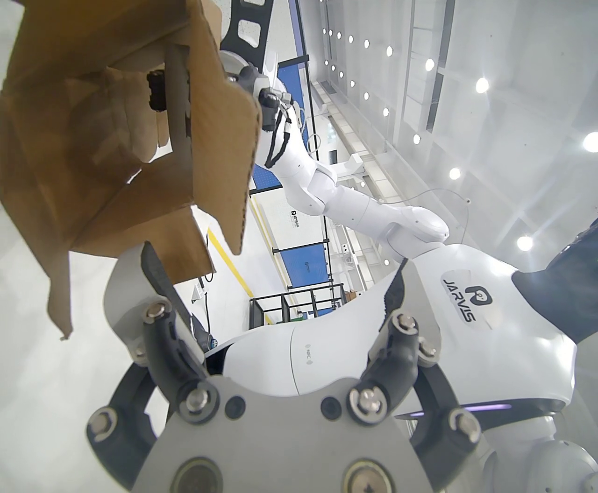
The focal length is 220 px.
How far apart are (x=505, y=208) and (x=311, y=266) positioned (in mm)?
3156

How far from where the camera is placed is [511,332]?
0.28 meters

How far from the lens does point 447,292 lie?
1.084 feet

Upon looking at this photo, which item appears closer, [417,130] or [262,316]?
[262,316]

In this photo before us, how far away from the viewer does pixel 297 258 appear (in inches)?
163.30

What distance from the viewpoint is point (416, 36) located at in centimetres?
364.8

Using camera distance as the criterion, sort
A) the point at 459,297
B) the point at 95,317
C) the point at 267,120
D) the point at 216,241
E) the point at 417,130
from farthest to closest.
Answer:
1. the point at 417,130
2. the point at 216,241
3. the point at 459,297
4. the point at 95,317
5. the point at 267,120

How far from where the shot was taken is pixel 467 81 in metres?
3.11

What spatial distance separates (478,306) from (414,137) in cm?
555.1

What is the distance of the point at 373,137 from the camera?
5.74 metres

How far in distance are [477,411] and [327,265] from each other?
3.98 meters

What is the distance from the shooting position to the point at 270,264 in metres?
3.95

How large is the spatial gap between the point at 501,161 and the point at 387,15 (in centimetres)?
364.3

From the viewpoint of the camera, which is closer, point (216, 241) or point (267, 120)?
point (267, 120)

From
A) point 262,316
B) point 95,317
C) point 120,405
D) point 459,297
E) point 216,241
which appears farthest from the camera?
point 262,316

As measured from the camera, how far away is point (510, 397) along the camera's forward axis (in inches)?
10.21

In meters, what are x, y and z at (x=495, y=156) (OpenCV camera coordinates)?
(3.100, -1.388, 3.097)

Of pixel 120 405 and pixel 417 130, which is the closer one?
pixel 120 405

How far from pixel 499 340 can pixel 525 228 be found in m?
4.18

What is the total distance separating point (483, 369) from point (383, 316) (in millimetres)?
151

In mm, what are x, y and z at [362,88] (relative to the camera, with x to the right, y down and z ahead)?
(1937, -4110, 5475)

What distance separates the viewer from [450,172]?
3.99m

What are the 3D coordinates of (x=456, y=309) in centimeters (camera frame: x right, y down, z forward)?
(24.6, 8.5, 31.1)
